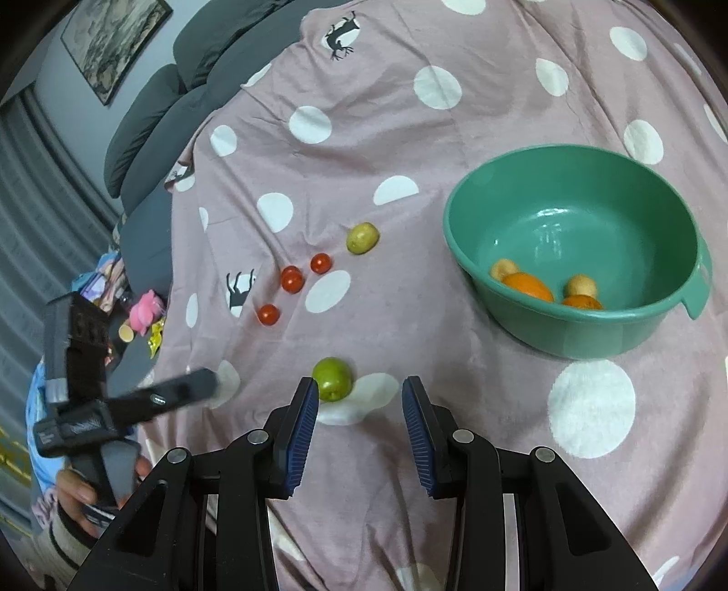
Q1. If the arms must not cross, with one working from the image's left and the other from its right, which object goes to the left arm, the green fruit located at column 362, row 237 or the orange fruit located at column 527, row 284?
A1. the green fruit

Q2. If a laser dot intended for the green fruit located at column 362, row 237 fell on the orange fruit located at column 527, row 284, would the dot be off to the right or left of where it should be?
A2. right

